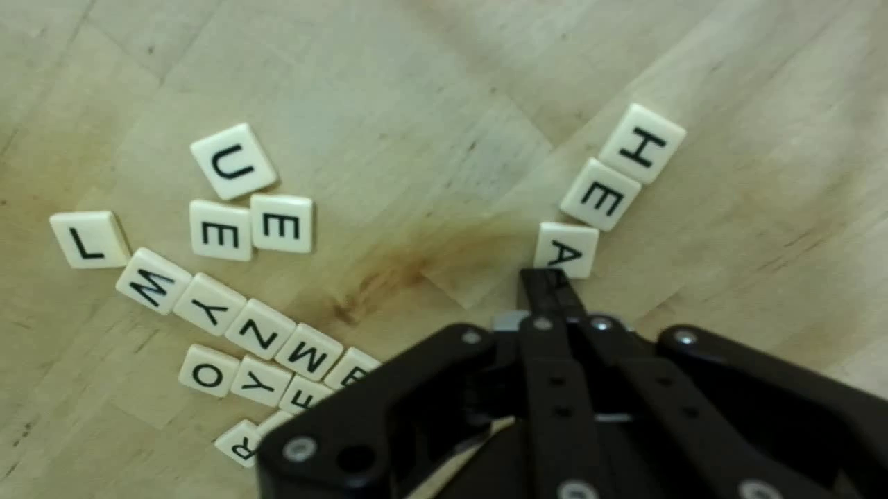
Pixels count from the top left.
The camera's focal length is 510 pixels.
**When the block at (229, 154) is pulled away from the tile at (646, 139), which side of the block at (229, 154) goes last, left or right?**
right

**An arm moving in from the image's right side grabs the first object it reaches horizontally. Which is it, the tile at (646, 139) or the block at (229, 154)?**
the tile

